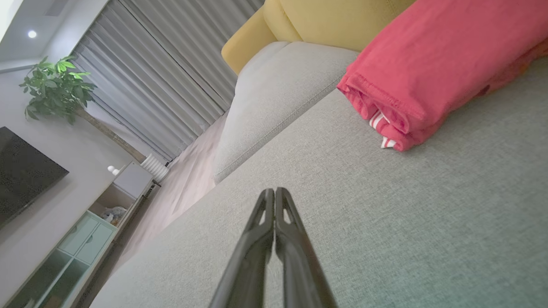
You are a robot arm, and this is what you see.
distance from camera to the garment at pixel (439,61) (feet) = 0.6
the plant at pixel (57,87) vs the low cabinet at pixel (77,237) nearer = low cabinet
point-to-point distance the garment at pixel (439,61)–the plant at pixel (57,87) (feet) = 11.9
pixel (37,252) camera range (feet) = 5.7
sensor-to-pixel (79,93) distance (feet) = 8.9
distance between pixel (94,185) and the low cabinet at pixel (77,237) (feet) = 3.3
